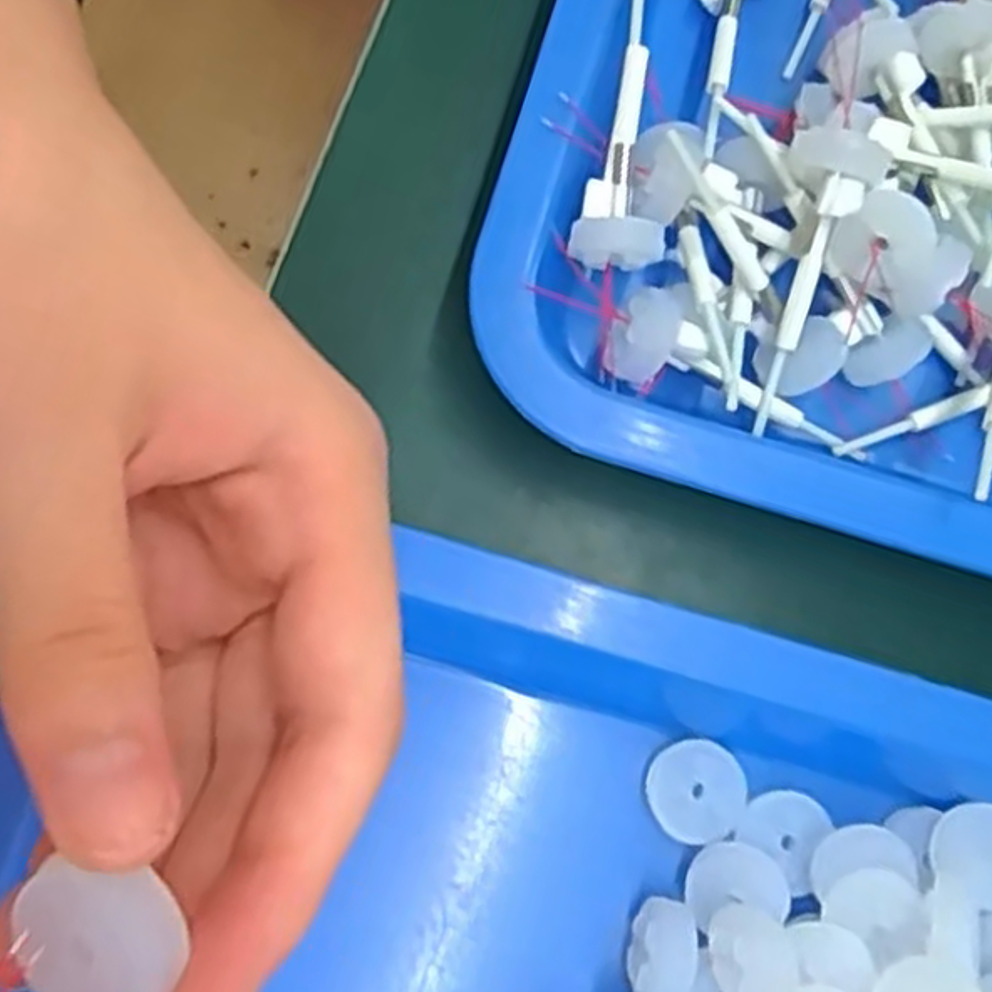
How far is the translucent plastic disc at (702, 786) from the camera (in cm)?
24.1
